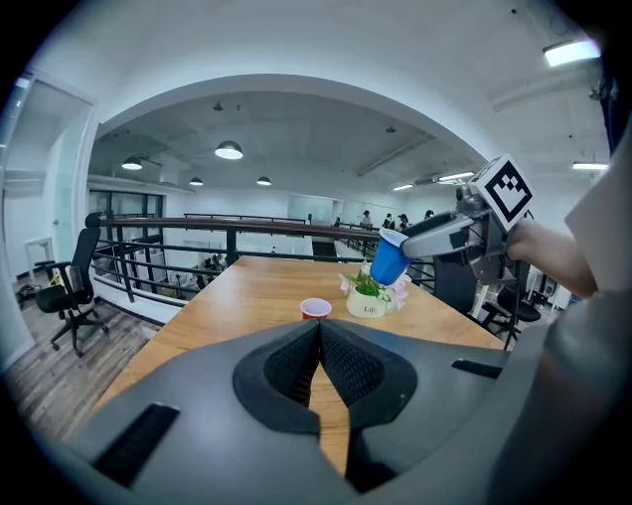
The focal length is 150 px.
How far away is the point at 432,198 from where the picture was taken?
475.4cm

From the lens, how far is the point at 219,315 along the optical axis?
0.367m

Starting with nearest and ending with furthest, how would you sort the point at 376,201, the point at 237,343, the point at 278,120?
the point at 237,343 → the point at 278,120 → the point at 376,201

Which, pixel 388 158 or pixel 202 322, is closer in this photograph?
pixel 202 322

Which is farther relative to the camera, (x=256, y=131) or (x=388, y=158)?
(x=388, y=158)

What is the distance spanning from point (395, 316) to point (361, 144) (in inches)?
185.31

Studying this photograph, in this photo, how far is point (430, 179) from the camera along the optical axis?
168.60 inches

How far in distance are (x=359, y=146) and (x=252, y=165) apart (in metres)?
3.713

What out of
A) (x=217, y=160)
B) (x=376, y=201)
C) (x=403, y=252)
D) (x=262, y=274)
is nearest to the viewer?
(x=403, y=252)

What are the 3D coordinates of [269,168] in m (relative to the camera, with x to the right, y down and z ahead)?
(-1.699, -3.078, 4.951)

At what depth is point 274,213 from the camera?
5.828 m

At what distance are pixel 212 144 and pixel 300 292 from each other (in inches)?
219.47

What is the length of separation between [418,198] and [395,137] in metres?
3.239

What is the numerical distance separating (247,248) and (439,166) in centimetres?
739.9

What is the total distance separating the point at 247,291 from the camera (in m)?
0.522

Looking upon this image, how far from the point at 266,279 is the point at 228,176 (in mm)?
6064

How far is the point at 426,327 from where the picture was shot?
1.315 feet

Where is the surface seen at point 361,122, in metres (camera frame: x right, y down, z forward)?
(1.041, -3.002, 2.738)

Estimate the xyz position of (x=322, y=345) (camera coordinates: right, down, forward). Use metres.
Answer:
(0.005, 0.067, 0.098)

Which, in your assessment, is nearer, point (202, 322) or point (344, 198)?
point (202, 322)

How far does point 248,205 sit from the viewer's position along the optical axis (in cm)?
556.4

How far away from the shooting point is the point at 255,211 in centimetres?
570.0

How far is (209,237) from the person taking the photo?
5.158 metres
